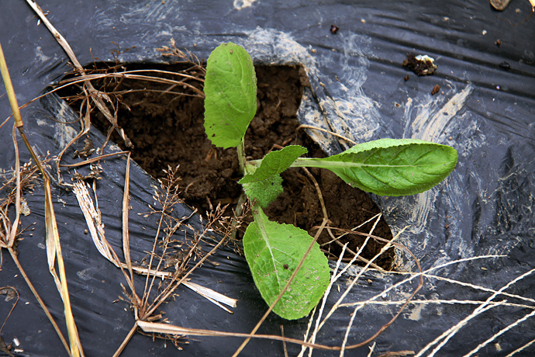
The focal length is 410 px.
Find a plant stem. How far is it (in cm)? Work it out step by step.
Pixel: (241, 155)
Opposite edges: (242, 136), (242, 174)
Size in pixels = 174 - 136 = 38 px
Actual size ≈ 2.1 cm
Depth = focal length × actual size / size in pixels = 410 × 2.1 / 38 = 22.7 cm
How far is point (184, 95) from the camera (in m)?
0.26
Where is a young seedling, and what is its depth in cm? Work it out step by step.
Pixel: (267, 182)
Opposite edges: (206, 66), (329, 275)
Size in pixels = √((329 - 206)² + (275 - 66)²) = 243 px
Actual size ≈ 12.2 cm
Depth = focal length × actual size / size in pixels = 410 × 12.2 / 243 = 20.6 cm
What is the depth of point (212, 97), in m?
0.20
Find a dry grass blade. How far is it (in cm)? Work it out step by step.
Pixel: (125, 226)
Opposite edges: (129, 153), (138, 302)
Size in pixels = √((138 - 129)² + (302 - 153)²) = 149 px
Actual size ≈ 7.3 cm
Depth = focal length × actual size / size in pixels = 410 × 7.3 / 149 = 20.1 cm
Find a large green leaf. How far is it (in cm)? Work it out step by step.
Pixel: (391, 165)
Opposite edges: (293, 165), (456, 164)
Size in pixels = √((456 - 293)² + (165 - 164)²) = 163 px
Actual size ≈ 8.3 cm
Depth = focal length × actual size / size in pixels = 410 × 8.3 / 163 = 20.9 cm
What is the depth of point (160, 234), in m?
0.21
